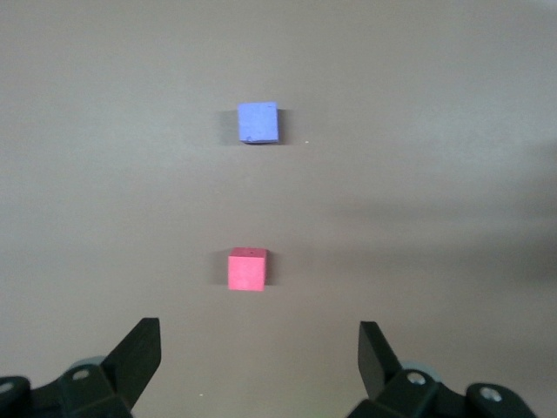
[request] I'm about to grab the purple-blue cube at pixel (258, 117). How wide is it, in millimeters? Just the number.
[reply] 61
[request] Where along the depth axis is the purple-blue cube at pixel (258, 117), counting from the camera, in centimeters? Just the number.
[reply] 53.6
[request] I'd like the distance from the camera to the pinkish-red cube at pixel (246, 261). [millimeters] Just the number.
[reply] 568
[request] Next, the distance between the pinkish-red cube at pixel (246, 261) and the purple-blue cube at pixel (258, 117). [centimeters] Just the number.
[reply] 23.6
